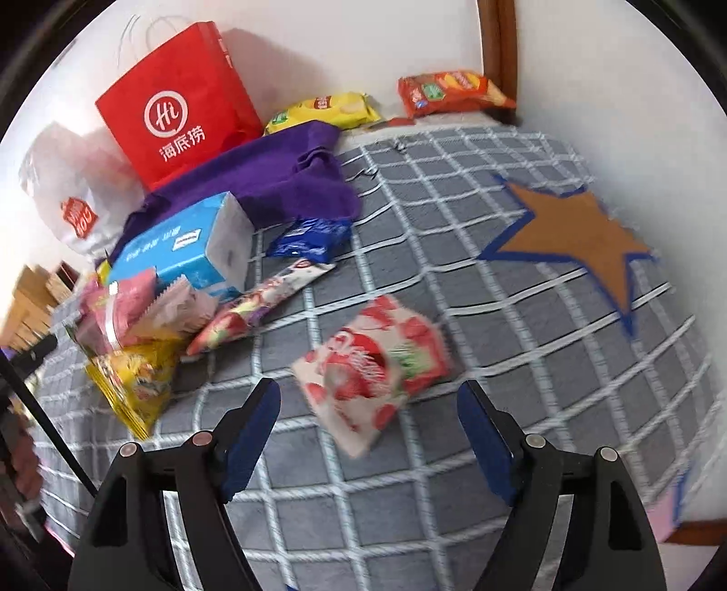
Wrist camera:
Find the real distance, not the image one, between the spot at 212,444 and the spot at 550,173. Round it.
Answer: They're about 35 centimetres apart.
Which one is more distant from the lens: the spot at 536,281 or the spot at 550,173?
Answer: Probably the spot at 550,173.
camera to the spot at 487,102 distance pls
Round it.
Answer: About 36 centimetres.
